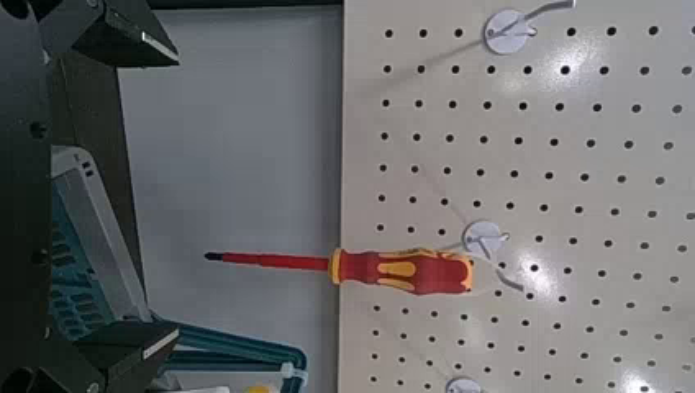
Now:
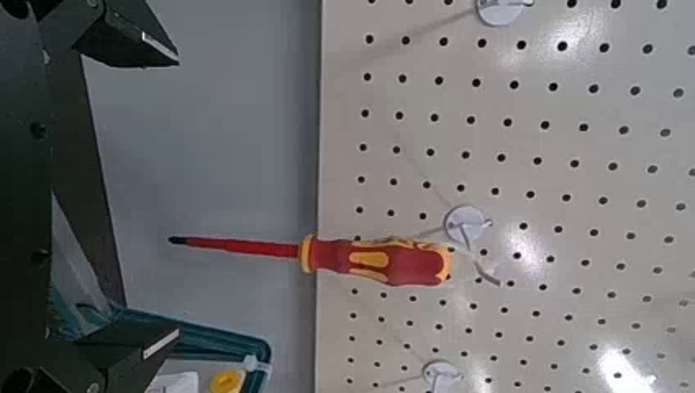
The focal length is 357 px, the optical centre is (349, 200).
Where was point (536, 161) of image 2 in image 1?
[548, 176]
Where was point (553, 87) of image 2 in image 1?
[559, 107]
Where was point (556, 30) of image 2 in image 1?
[559, 56]
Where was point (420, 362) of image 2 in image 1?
[443, 380]
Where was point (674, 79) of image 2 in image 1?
[672, 96]
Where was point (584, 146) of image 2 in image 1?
[592, 161]
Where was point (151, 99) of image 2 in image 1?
[182, 128]
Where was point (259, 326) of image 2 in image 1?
hidden
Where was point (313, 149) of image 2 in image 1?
[335, 172]
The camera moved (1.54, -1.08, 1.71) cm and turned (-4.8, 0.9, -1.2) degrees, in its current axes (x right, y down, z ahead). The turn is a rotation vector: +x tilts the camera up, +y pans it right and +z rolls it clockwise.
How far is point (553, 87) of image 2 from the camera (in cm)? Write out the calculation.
In image 1: (559, 107)
Lens distortion: small
Without the rotation = (559, 107) rotated by (4.8, -0.9, 1.2) degrees = (559, 80)
Shift in y = 80 - 87 = -7 px, too small to triangulate
Estimated depth: about 27.4 cm
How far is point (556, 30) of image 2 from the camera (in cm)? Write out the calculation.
In image 1: (559, 56)
Lens distortion: small
Without the rotation = (559, 56) rotated by (4.8, -0.9, 1.2) degrees = (563, 26)
Shift in x = 563 - 556 = 7 px, too small to triangulate
Estimated depth: about 26.1 cm
